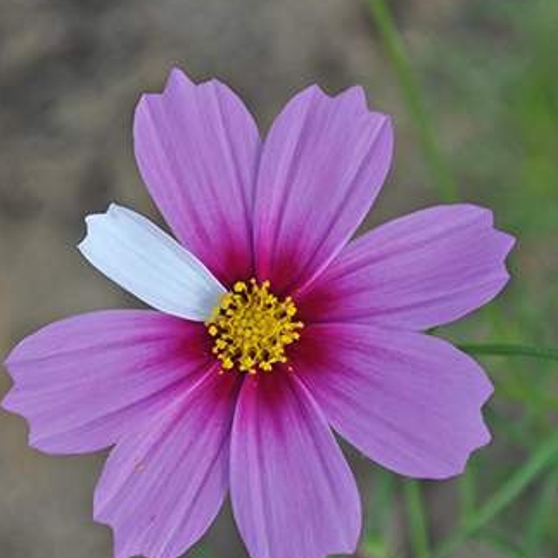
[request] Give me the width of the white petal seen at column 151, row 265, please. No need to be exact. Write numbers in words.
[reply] one centimetre
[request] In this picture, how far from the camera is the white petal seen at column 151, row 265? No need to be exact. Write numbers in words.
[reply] twenty-three centimetres
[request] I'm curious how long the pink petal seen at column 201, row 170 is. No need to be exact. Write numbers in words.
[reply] three centimetres
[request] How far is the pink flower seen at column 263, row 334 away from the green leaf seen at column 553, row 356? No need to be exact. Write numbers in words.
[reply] five centimetres
